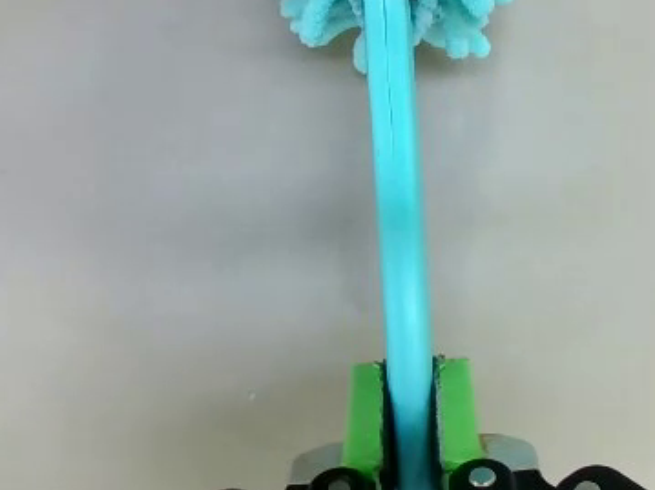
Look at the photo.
Please report the distance between the lens and the spot at <374, 15>. (in inches) No need to be exact.
Answer: The z-distance from the camera to the spot at <374, 15> is 5 inches.
What's the distance to the spot at <604, 22> from the camera position, in inches? No need to be exact.
Answer: The camera is separated from the spot at <604, 22> by 9 inches.
What distance separates the spot at <272, 472> from the camera, in inches? No need to be exact.
Answer: Along the camera's viewing axis, the spot at <272, 472> is 9 inches out.
